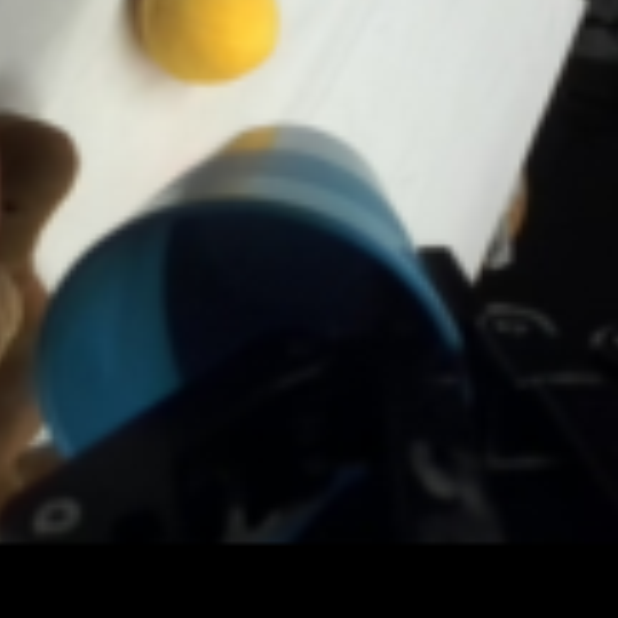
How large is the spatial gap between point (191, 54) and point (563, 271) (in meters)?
1.29

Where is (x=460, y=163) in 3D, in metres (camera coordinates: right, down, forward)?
(0.144, -0.139, 0.647)

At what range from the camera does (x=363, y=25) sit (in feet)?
1.49

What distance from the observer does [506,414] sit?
10.8cm

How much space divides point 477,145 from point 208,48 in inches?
16.26

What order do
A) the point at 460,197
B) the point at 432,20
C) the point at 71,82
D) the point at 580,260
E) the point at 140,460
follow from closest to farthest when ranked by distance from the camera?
1. the point at 140,460
2. the point at 71,82
3. the point at 432,20
4. the point at 460,197
5. the point at 580,260

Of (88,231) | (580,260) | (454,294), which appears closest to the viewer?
(454,294)

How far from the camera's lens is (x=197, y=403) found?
0.10 meters

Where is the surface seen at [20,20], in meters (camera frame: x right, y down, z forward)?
(-0.126, -0.125, 0.284)

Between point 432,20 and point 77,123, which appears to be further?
point 432,20

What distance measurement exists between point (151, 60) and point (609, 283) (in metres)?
1.27

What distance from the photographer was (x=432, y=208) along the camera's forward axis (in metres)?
0.64

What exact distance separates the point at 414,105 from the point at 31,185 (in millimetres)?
358

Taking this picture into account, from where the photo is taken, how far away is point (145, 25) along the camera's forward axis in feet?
1.02

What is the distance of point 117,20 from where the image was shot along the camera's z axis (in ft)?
1.04

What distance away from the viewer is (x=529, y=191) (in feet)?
5.10

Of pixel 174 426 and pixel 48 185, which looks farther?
pixel 48 185

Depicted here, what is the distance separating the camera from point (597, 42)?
2.69 m

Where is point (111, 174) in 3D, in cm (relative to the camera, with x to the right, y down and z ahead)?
(-10.4, -7.1, 35.6)

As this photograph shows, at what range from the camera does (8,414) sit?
31.8 centimetres

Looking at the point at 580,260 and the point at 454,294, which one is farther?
the point at 580,260

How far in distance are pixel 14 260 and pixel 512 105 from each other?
1.797 feet

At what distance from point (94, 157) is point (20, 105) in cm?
4.9
